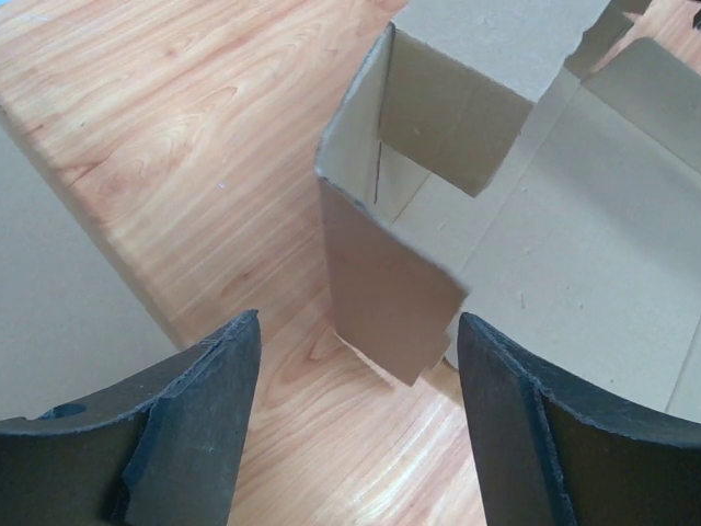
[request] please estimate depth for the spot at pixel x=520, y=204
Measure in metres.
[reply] ~0.369 m.
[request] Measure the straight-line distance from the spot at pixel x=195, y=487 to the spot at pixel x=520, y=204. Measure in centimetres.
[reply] ~33.4 cm.
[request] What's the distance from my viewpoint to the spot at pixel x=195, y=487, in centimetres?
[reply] ~9.2 cm.
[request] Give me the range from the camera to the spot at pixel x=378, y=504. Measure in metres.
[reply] ~0.280 m.
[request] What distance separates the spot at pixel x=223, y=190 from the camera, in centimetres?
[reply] ~32.6 cm.
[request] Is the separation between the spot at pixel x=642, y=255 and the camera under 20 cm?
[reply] No.
